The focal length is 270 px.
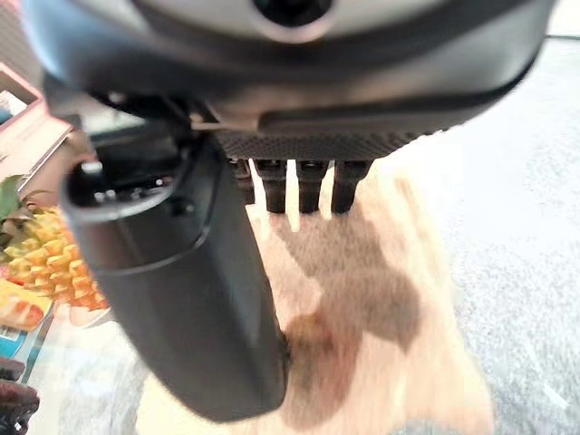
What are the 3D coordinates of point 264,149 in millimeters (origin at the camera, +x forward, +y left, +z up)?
(76, 7, 21)

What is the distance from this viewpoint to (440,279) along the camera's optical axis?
13.9cm

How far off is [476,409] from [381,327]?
48mm

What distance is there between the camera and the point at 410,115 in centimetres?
5.3

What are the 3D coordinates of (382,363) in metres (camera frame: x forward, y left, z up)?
(0.116, -0.040, -0.058)

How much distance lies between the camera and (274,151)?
77mm

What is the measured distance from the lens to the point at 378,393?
114mm

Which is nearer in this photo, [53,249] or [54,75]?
[54,75]

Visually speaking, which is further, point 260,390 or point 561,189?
point 561,189

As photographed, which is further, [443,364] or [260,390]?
[443,364]

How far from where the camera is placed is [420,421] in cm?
11.0

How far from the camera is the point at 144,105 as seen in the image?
48 millimetres

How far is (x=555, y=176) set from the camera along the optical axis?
17.06 inches

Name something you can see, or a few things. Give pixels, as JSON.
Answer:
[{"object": "cloth", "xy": [390, 298]}]

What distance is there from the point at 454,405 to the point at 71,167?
149 millimetres

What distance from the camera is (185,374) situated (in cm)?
7.1

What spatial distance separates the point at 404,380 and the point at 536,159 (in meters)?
0.538
